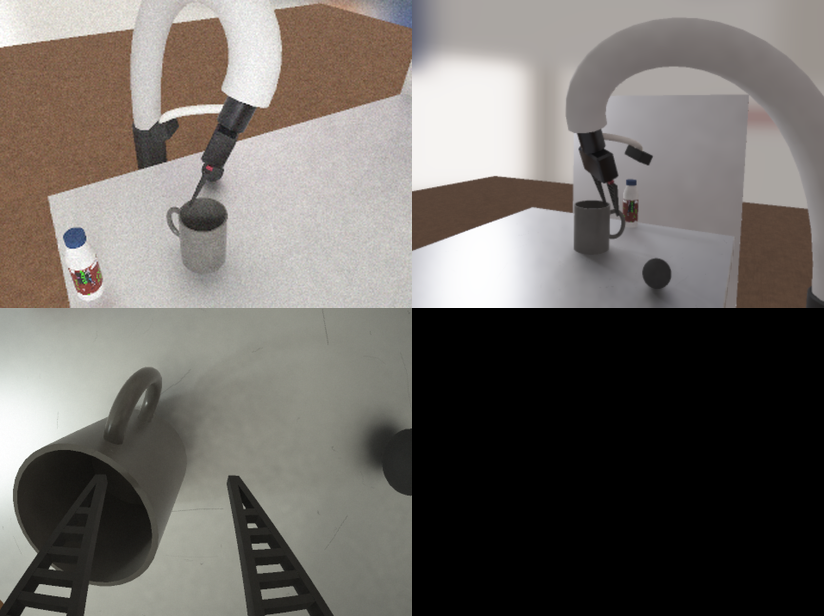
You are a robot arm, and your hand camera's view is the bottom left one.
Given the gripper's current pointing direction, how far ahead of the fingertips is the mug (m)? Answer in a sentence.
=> Measured along the approach axis, the fingertips are short of the mug by 0.057 m.
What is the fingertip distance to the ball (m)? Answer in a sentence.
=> From the fingertips, the distance to the ball comes to 0.166 m.
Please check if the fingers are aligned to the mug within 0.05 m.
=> no
